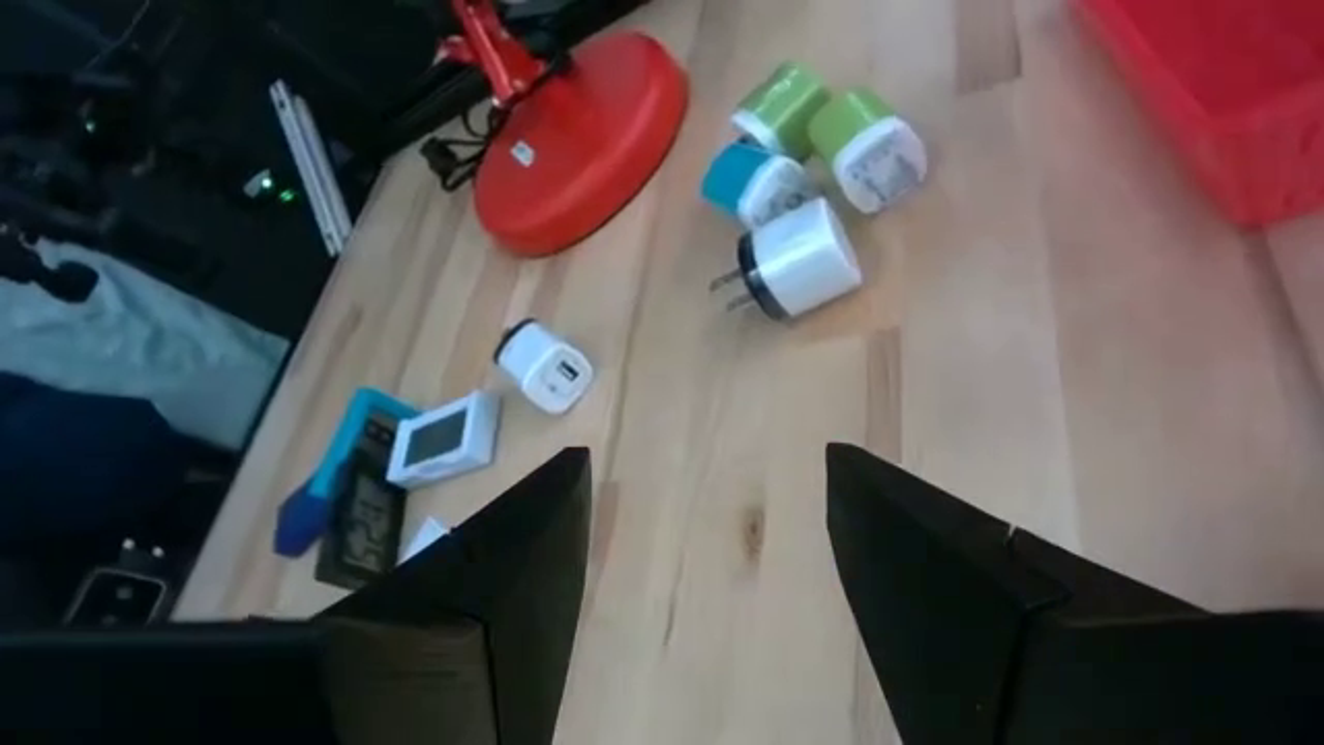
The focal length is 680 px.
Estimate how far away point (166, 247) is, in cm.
64.3
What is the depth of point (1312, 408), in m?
0.149
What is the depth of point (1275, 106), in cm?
12.9
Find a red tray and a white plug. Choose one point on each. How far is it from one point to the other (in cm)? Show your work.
Red tray: pixel (1221, 58), depth ≈ 19.7 cm
White plug: pixel (549, 369), depth ≈ 28.9 cm
Offset in the image plane ≈ 23.2 cm
Depth offset = 28.9 − 19.7 = 9.2 cm
Distance = √(offset in the image plane² + depth offset²) = √(23.2² + 9.2²) = 25.0 cm
